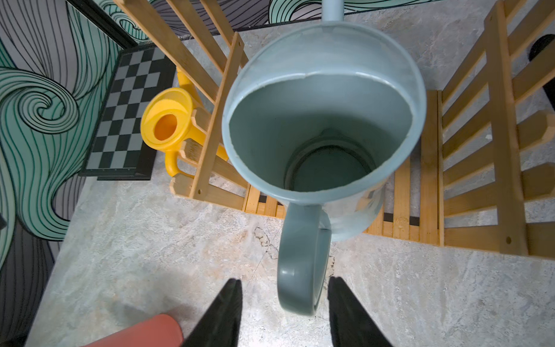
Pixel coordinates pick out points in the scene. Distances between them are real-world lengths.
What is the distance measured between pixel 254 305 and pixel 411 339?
21.2cm

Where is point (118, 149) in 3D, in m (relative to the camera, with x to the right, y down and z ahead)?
(-0.329, -0.046, 0.425)

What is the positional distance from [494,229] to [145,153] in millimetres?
529

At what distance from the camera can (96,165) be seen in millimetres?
432

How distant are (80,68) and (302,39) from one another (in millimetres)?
673

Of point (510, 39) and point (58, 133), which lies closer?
point (510, 39)

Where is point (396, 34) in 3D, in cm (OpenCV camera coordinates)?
(21.4, -23.3, 35.7)

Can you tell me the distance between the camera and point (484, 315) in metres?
0.239

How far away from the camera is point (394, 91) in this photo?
0.106 metres

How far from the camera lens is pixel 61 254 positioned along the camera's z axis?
1.460ft

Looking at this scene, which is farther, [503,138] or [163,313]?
[163,313]

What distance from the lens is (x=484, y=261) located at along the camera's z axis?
0.250 metres

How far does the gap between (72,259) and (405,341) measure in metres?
0.620

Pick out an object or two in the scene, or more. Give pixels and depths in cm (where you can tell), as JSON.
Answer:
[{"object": "wooden shelf rack", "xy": [499, 151], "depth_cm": 16.5}, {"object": "pale blue container", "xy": [322, 119]}]

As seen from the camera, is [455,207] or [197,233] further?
[197,233]

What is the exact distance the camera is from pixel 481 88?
19.7 cm

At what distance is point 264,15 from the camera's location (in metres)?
0.461

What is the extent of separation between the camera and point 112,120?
0.451 metres
